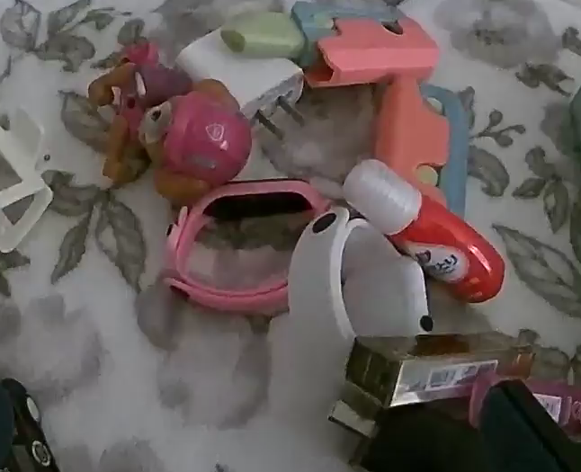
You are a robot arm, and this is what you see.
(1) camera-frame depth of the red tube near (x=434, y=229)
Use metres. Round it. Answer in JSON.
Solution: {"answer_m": 0.19}
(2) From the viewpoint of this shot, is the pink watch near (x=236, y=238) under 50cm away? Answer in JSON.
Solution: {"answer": true}
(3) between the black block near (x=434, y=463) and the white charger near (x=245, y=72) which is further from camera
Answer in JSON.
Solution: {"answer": "white charger"}
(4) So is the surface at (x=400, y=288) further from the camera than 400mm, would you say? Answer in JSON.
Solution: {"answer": false}
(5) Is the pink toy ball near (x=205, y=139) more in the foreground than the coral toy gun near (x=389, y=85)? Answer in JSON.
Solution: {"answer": true}
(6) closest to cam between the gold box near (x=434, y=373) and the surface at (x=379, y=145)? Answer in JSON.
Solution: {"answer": "gold box near (x=434, y=373)"}
